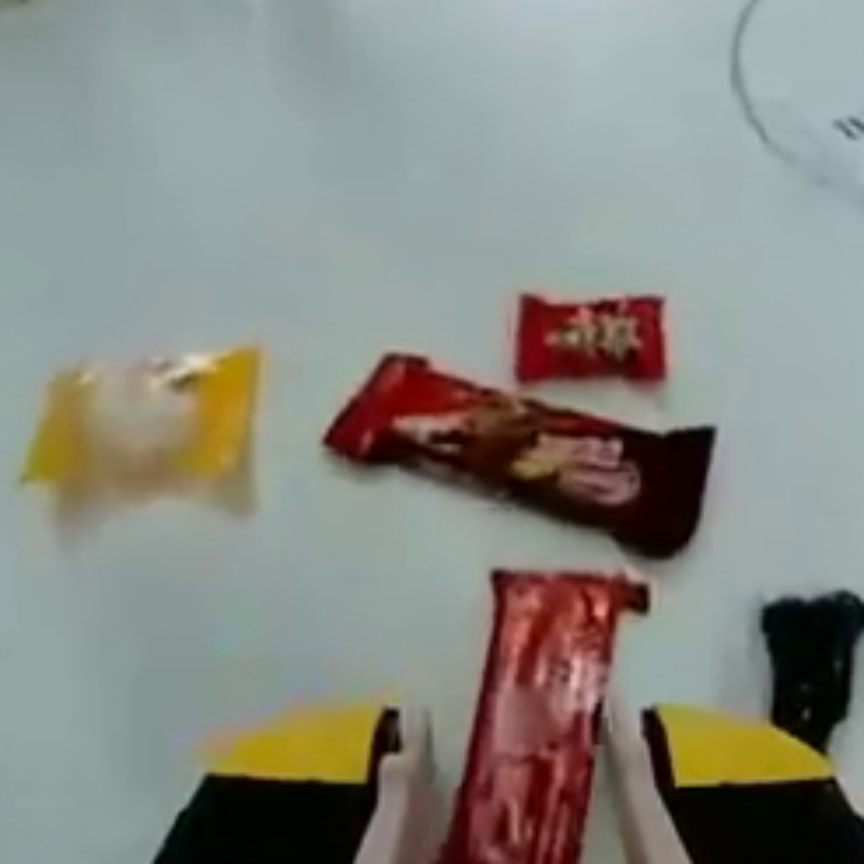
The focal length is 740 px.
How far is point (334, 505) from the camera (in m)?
0.186
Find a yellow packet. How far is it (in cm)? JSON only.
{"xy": [148, 428], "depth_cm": 18.4}
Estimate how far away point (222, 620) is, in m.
0.166
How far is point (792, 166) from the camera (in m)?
0.274
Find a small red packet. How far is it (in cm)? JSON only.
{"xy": [592, 337], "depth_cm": 20.8}
